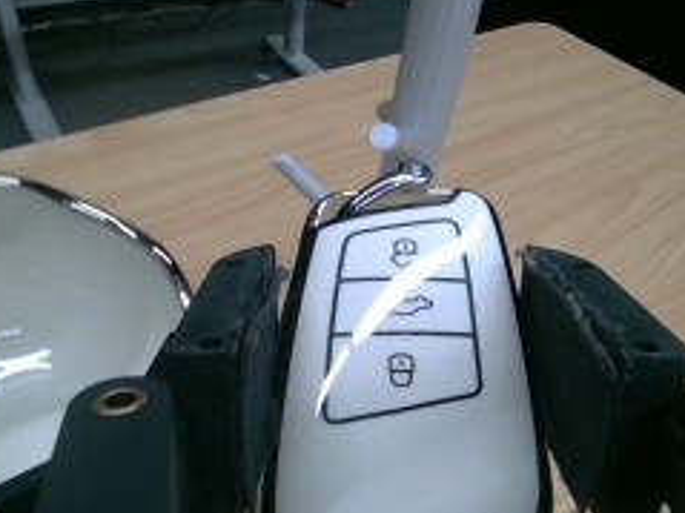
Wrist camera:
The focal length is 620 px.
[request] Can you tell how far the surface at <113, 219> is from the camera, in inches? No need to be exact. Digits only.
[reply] 9
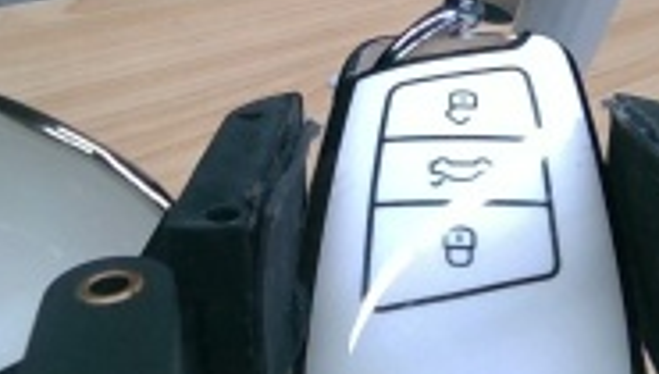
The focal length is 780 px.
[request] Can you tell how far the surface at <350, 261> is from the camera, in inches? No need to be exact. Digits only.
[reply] 4
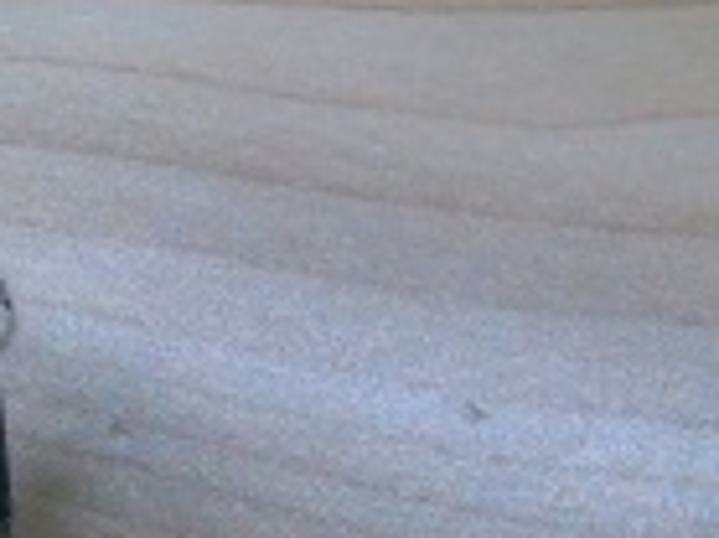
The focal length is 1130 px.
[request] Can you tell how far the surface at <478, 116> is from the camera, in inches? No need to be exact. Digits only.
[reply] 5
